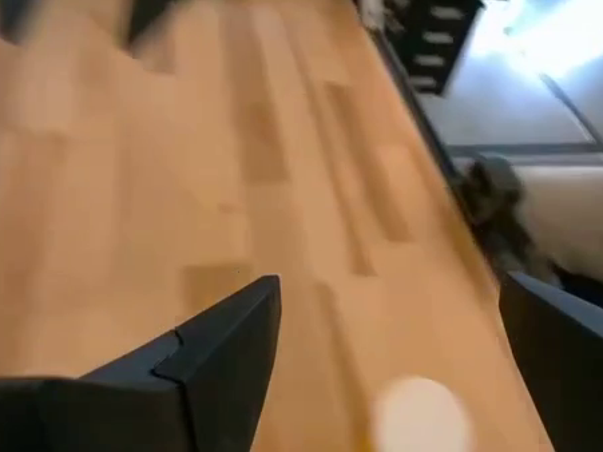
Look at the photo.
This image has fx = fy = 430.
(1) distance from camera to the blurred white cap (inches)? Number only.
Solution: 10.7
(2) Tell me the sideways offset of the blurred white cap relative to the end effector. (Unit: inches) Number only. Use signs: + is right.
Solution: 1.3
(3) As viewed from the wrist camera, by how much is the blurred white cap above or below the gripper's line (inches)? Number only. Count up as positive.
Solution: -6.0
